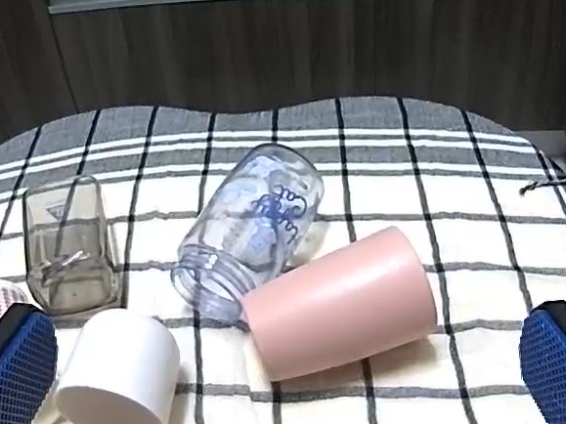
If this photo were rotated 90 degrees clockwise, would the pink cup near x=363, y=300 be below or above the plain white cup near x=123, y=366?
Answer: below
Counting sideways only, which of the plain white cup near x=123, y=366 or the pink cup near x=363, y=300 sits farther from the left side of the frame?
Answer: the pink cup
